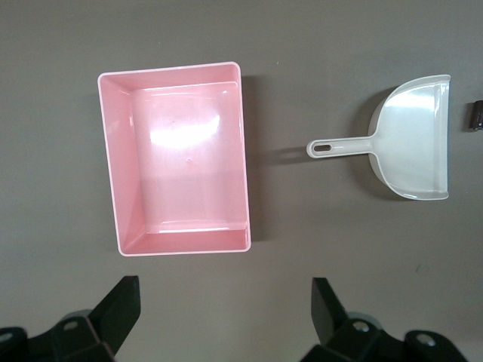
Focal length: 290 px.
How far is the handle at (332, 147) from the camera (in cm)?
53.5
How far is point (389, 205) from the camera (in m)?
0.59
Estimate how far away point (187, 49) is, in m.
0.57
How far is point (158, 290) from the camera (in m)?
0.63
